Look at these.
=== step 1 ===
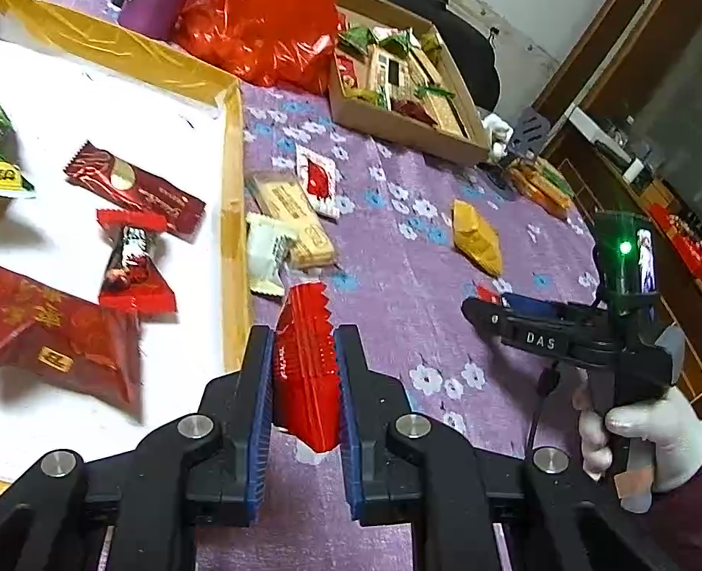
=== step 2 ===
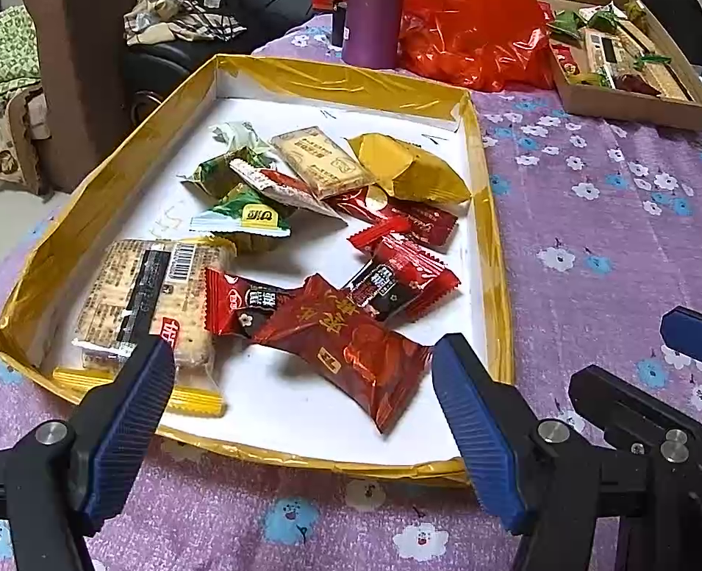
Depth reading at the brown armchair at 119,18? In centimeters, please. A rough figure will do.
The estimated depth of the brown armchair at 119,18 from the camera is 107 centimeters.
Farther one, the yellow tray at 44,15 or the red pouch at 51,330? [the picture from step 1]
Of the pair the yellow tray at 44,15 and the red pouch at 51,330, the one farther out is the yellow tray.
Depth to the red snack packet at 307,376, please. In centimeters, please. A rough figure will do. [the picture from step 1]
The red snack packet at 307,376 lies at roughly 10 centimeters from the camera.
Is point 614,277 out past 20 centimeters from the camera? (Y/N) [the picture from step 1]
Y.
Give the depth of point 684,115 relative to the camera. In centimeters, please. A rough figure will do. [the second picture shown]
Seen from the camera, point 684,115 lies at a depth of 38 centimeters.
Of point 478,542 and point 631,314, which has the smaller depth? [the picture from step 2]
Of point 478,542 and point 631,314, the one in front from the camera's view is point 478,542.
